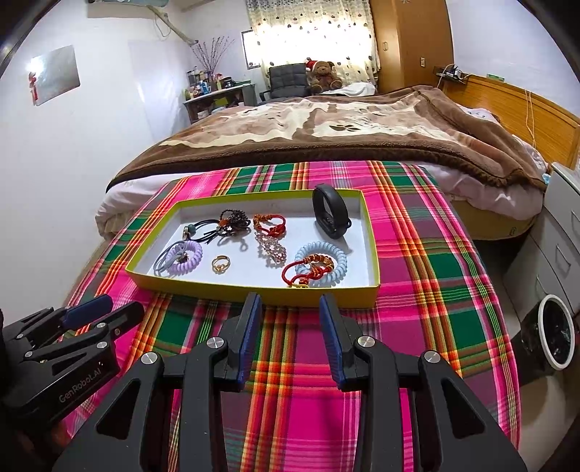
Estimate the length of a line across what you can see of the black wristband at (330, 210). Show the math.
Physical size: about 6.2 cm
Edges: (321, 184), (339, 237)
Apparent size = sqrt((339 - 321)^2 + (237 - 184)^2) = 56 px
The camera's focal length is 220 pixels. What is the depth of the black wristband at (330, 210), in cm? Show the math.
Depth = focal length * physical size / apparent size = 220 * 6.2 / 56 = 24.4 cm
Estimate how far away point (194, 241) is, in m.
0.282
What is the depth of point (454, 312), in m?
0.161
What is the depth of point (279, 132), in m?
0.806
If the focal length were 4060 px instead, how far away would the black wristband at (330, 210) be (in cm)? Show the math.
Depth = focal length * physical size / apparent size = 4060 * 6.2 / 56 = 449.5 cm
